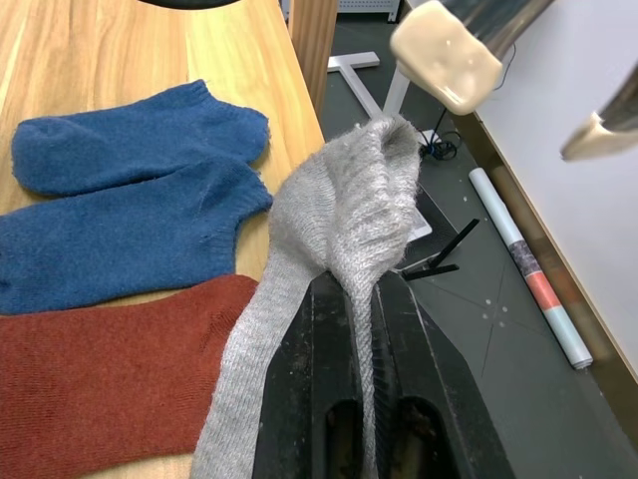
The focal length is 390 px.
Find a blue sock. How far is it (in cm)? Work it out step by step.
Position in the image: (76, 154)
Endpoints: (13, 160), (261, 114)
Apparent span = √((261 - 13)² + (160 - 114)²) = 252 px
Real span ≈ 17.8 cm
Distance = focal length · real span / apparent span = 390 · 17.8 / 252 = 27.5 cm
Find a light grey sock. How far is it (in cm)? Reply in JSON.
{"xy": [342, 210], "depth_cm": 9.5}
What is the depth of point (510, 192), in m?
1.12
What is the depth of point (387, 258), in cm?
8.4
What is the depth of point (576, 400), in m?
0.90
